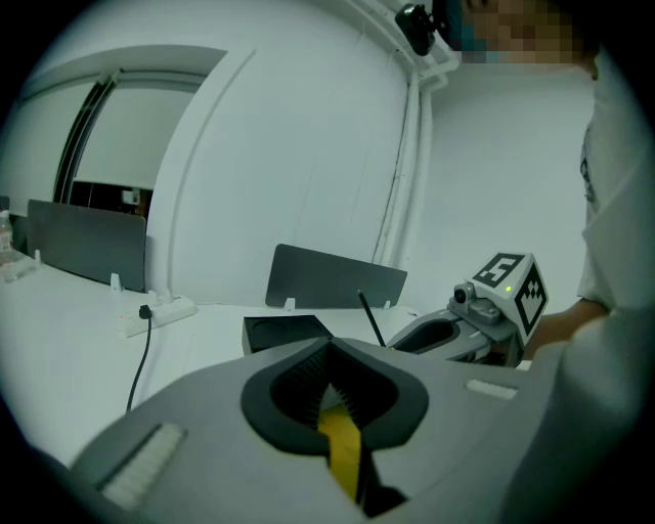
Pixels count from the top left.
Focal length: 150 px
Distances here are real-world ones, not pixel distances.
Measured point to point, point [354, 297] and point [202, 344] are 24.8 in apart.
When point [337, 347] and point [433, 288] are compared by camera distance, the farther is point [433, 288].
Between point [354, 297] and point [202, 344], the object deeper in the scene is point [354, 297].
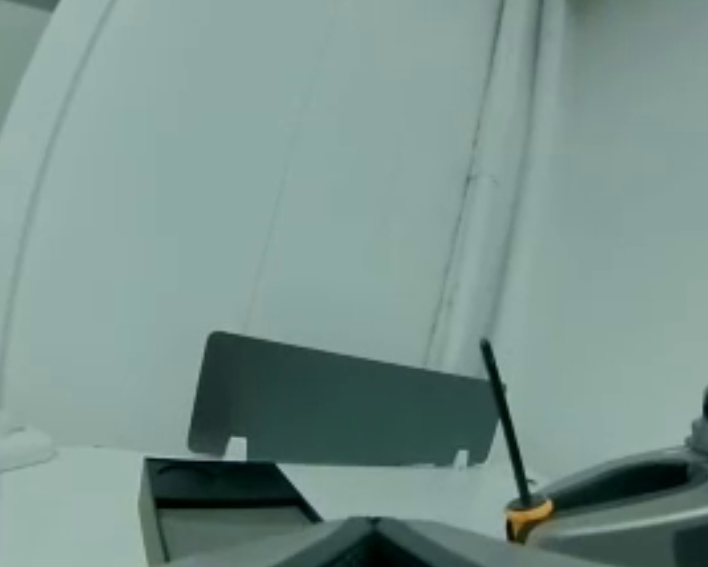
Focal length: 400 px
Measured point to point, point [319, 107] and point [361, 197] are 9.4 in apart.
When point [592, 221] and point [120, 38] are compared by camera distance, the farther is point [592, 221].
Between point [221, 70] and point [316, 552], the object deeper in the scene is point [221, 70].
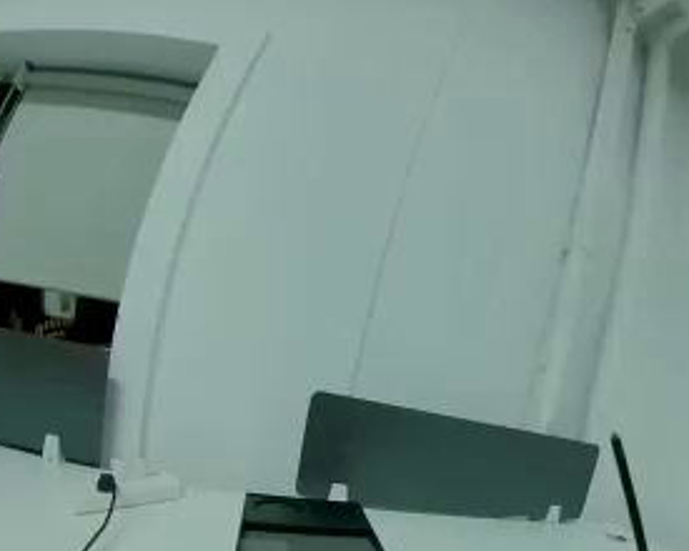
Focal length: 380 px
Measured point to point, point [595, 86] and point [524, 296] are 34.9 in apart.
When point [600, 482] and point [595, 86] are compared by camera distance, the farther is point [595, 86].
Between point [427, 454] and point [144, 487], the object deeper in the scene is point [427, 454].
